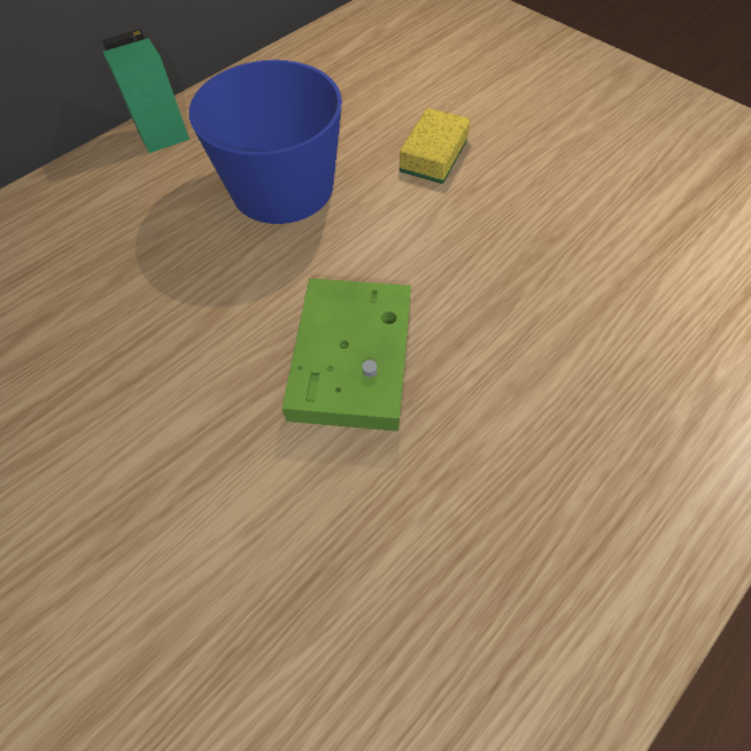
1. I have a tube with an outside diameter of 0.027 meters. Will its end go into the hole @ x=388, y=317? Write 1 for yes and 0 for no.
0
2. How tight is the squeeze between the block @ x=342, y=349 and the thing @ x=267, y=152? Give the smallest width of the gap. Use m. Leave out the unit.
0.120
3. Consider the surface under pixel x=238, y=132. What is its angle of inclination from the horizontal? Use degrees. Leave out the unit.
80
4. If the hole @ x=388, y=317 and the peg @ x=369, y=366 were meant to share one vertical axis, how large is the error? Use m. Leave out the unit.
0.072
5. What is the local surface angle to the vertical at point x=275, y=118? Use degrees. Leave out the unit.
10
